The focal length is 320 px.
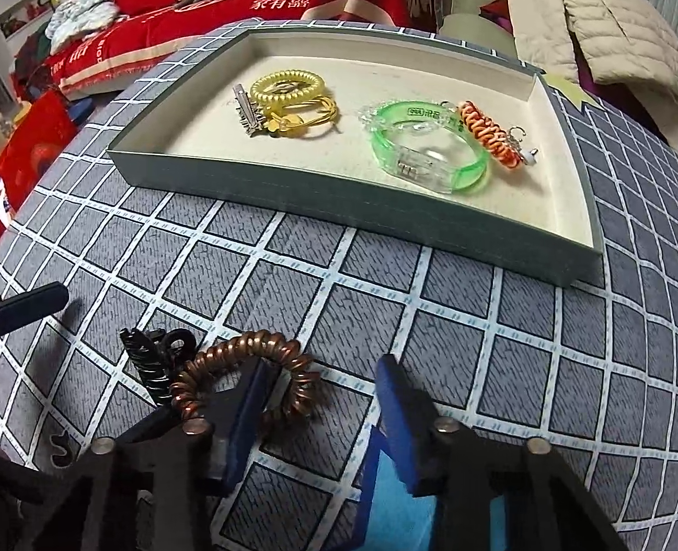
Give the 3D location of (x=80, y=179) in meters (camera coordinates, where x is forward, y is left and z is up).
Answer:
(0.199, 0.218, 0.085)

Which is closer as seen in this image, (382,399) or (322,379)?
(382,399)

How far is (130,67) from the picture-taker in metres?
0.963

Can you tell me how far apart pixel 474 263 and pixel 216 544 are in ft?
0.576

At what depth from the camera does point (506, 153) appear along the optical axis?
16.0cm

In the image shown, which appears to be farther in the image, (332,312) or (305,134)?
(305,134)

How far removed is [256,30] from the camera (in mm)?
252

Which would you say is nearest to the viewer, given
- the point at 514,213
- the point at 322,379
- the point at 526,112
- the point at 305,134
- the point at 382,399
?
the point at 382,399

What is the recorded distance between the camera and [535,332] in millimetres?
133

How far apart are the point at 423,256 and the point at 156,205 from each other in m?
0.162

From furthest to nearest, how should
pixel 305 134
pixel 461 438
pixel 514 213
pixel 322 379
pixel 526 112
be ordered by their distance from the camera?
1. pixel 526 112
2. pixel 305 134
3. pixel 514 213
4. pixel 322 379
5. pixel 461 438

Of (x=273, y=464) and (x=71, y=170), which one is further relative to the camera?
(x=71, y=170)

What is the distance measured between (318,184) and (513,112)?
21.0cm

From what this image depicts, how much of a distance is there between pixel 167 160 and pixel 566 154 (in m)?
0.245

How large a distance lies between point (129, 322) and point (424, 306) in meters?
0.146

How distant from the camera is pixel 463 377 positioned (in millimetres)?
125

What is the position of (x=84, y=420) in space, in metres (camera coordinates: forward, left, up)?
(0.111, 0.127, -0.073)

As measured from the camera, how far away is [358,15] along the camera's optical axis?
0.642 metres

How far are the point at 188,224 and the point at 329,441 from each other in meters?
0.136

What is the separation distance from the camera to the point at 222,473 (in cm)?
6.3

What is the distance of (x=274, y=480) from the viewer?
0.106 m

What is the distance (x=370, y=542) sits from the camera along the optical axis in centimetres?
9.3

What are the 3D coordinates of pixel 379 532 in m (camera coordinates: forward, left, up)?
(0.094, -0.018, -0.099)
